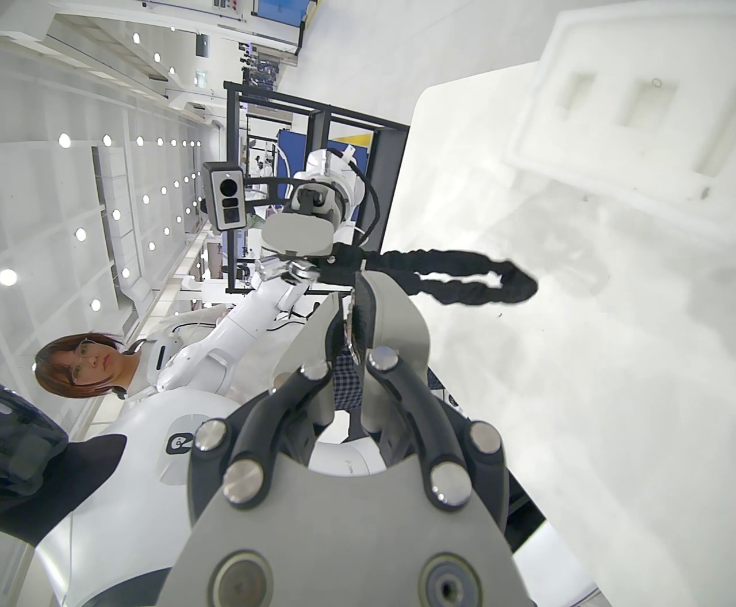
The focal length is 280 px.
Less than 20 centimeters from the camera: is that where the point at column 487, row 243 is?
No
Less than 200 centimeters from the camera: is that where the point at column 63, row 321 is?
No
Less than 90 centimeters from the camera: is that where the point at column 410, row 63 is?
No
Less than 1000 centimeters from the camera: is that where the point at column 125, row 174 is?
Yes
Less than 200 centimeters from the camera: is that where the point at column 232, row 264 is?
Yes
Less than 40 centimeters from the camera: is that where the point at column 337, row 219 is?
Yes
